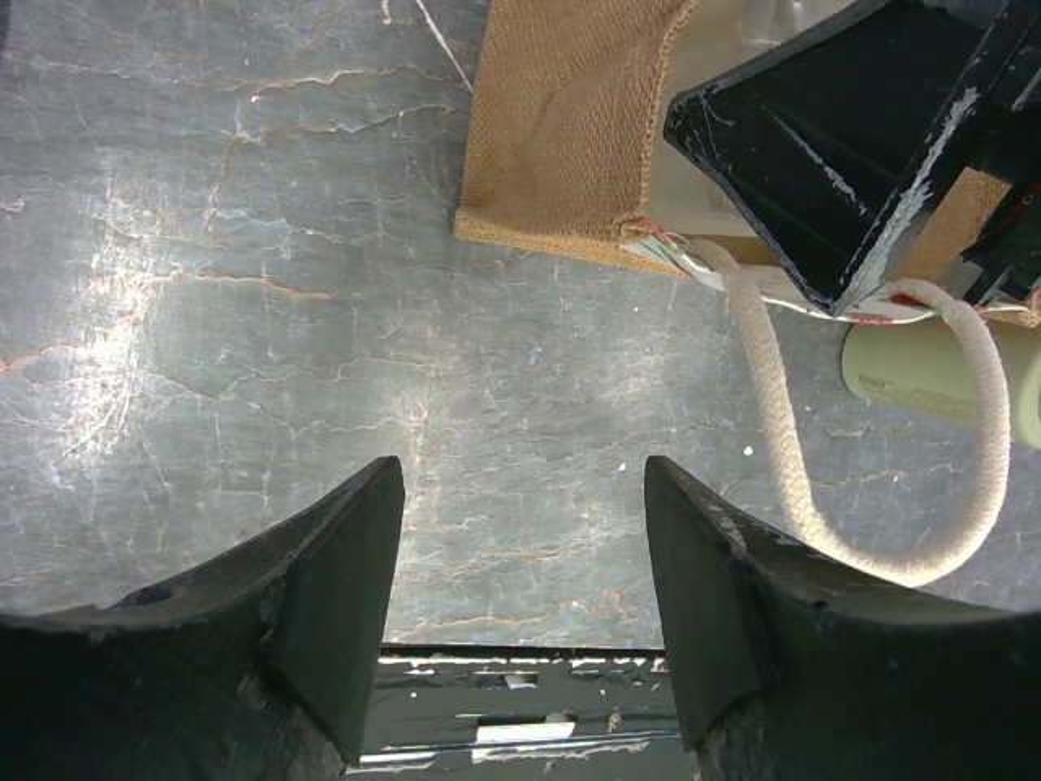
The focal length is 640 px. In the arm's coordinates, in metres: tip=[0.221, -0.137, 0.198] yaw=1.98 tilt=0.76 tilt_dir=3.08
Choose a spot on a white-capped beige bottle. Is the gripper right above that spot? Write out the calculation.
White-capped beige bottle: pixel (908, 366)
Spot straight below the gripper: (376, 355)
Error right in the picture ≈ 0.314 m
Error up in the picture ≈ -0.022 m
Picture right, in the arm's axes = (cos(yaw), sin(yaw)) = (cos(1.98), sin(1.98)) = (-0.398, 0.917)
Picture up, in the arm's axes = (-sin(yaw), cos(yaw)) = (-0.917, -0.398)
Move = error right × picture right + error up × picture up = 0.314 × (-0.398, 0.917) + (-0.022) × (-0.917, -0.398) = (-0.105, 0.297) m
Goal = tip + move = (0.221, -0.137) + (-0.105, 0.297) = (0.116, 0.160) m
Length of the move = √((-0.105)² + 0.297²) = 0.315 m
Lined up (within 0.02 m)? 0.315 ≥ 0.02, so no
